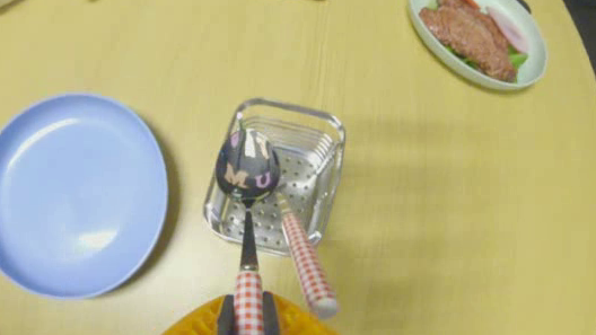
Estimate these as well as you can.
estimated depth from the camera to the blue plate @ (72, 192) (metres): 0.30
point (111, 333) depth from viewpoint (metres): 0.26
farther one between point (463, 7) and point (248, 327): point (463, 7)
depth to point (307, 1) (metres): 0.41
